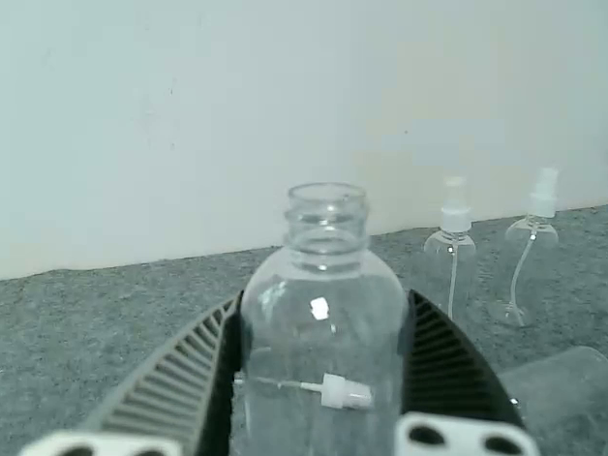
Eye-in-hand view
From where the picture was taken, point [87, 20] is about 38.5cm away.
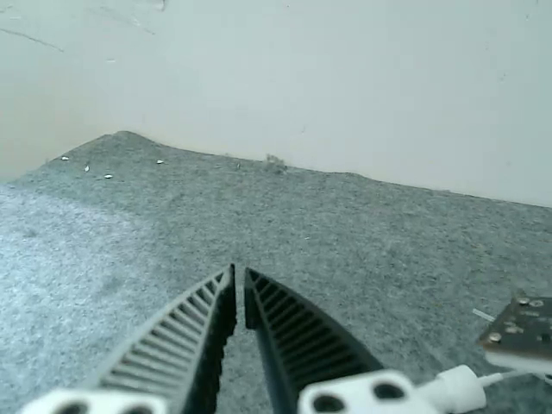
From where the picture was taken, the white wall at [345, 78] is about 46.2cm away.
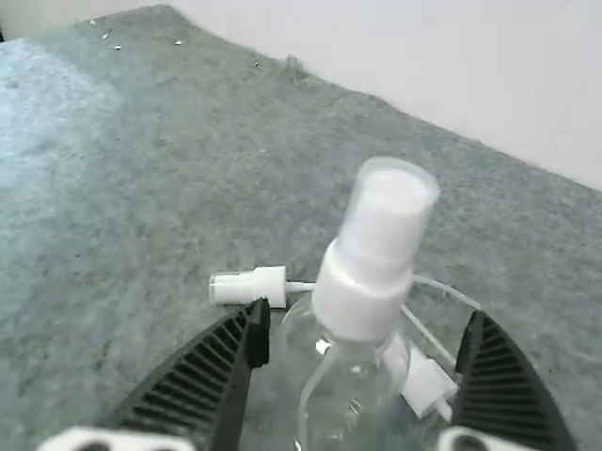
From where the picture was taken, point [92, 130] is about 33.9cm away.
